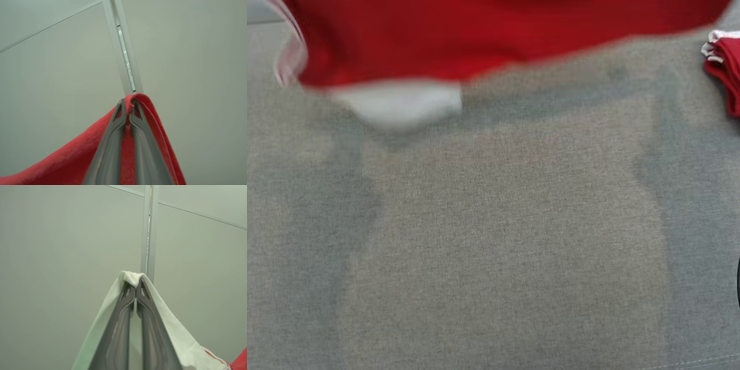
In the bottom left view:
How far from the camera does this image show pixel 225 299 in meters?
0.766

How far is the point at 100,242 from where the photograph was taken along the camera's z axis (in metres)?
0.523

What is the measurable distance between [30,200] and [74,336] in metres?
0.528

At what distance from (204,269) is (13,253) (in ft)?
2.946

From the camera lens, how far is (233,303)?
2.593ft

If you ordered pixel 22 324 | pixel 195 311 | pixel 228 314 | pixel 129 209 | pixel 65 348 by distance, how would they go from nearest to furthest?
pixel 22 324 < pixel 65 348 < pixel 129 209 < pixel 195 311 < pixel 228 314

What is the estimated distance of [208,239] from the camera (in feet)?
2.339

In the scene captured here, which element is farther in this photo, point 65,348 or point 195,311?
point 195,311

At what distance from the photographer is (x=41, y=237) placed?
45.7 centimetres

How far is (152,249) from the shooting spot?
0.601 metres

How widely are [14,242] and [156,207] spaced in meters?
0.601

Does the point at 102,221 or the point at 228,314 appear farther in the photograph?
the point at 228,314

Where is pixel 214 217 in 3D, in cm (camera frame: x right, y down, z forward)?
(56.0, -37.0, 71.8)

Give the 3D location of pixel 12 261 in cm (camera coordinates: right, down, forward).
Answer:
(-37.9, -5.6, 43.0)

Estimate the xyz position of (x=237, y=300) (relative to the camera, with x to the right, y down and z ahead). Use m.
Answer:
(0.781, 0.161, 0.802)

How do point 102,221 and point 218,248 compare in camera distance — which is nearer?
point 102,221

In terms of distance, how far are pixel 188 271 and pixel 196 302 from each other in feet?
0.618

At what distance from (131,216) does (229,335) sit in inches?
37.53

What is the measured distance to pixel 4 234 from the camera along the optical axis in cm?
42.1

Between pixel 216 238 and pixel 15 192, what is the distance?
39.80 inches

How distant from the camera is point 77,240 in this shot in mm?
496

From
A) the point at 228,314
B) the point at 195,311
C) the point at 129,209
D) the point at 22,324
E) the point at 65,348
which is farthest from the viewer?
the point at 228,314

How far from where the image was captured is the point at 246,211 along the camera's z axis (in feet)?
2.667
